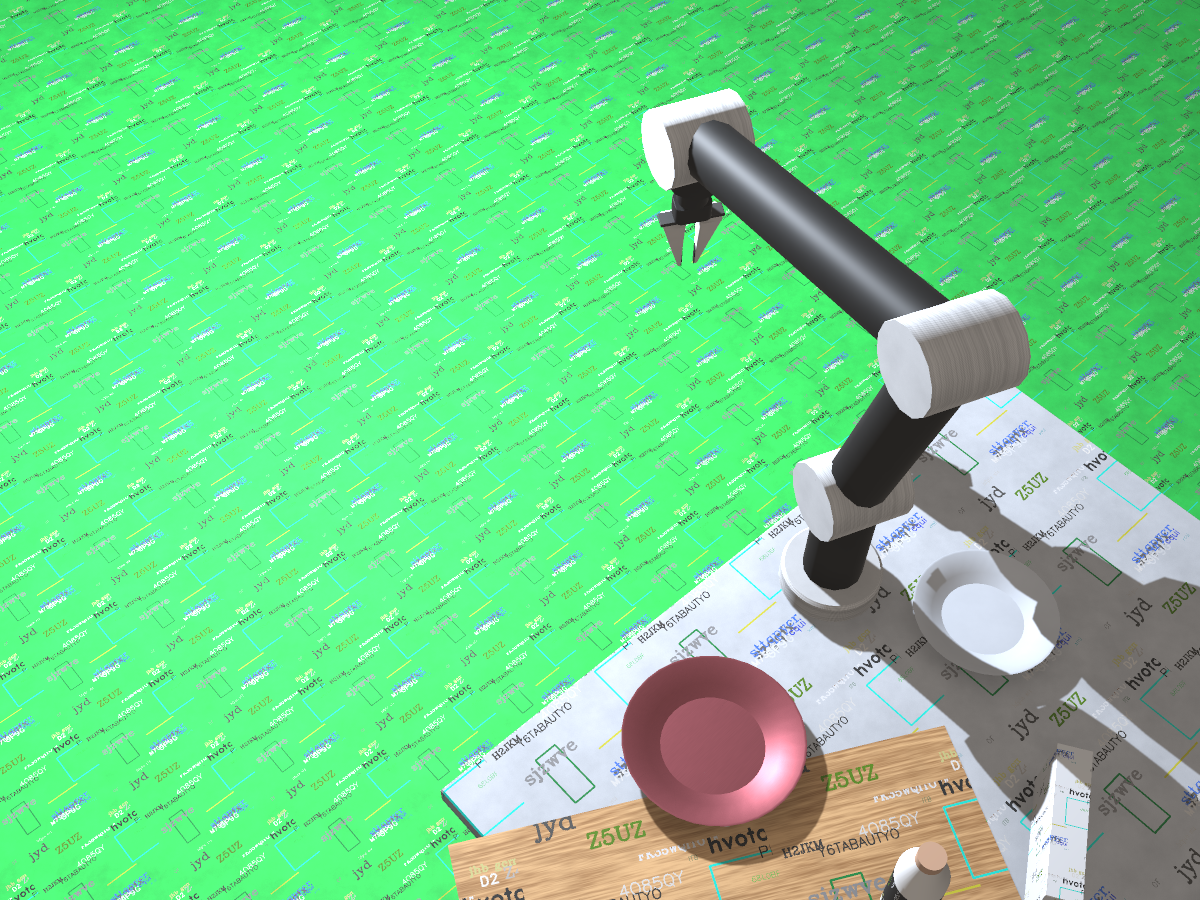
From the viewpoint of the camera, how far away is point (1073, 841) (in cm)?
152.3

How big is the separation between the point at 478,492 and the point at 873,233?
3.845ft

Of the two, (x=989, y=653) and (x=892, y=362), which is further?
(x=989, y=653)

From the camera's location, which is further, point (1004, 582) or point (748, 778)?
point (1004, 582)

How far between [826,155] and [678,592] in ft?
4.359

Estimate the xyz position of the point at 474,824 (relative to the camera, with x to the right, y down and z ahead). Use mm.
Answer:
(-141, 421, 1627)

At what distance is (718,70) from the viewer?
377.0 centimetres

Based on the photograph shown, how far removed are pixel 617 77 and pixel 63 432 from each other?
165.6 cm

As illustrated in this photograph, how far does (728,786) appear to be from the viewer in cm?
165.4

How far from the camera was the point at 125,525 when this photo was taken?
288.3 centimetres

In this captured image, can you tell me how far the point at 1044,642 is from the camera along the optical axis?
1.759m

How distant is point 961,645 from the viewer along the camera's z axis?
1771 millimetres

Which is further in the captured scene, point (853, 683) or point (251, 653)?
point (251, 653)

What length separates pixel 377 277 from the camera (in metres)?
3.304

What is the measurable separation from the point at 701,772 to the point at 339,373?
170.3 cm

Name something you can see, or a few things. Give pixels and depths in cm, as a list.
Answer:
- bottle (919,874): 146.4 cm

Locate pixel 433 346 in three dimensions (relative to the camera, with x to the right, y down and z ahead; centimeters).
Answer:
(-36.6, -22.7, 318.1)

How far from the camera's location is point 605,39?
3.840 m
